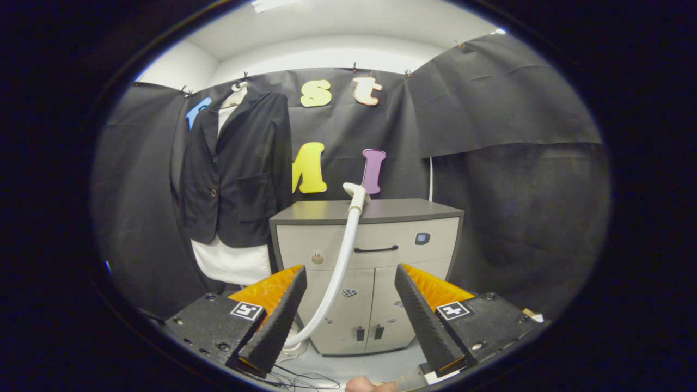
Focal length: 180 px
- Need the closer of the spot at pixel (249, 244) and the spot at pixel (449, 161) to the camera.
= spot at pixel (249, 244)
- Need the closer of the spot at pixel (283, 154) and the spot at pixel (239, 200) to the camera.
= spot at pixel (239, 200)
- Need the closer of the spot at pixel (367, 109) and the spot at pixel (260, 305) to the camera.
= spot at pixel (260, 305)
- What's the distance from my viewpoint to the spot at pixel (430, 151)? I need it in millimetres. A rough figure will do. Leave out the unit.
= 973
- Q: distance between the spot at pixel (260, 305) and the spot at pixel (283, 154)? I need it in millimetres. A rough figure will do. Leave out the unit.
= 626
